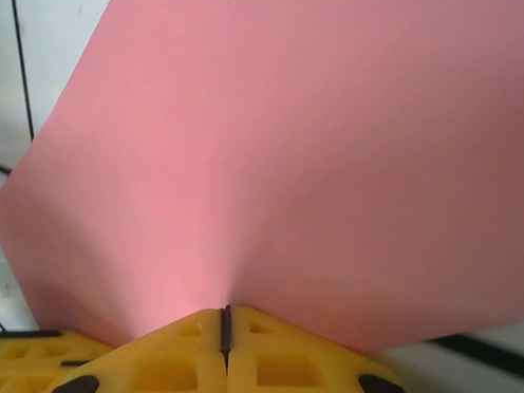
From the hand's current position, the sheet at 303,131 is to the right.
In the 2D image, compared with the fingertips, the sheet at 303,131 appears higher.
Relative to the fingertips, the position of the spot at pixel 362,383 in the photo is lower.
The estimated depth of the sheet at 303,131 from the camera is 7 cm.
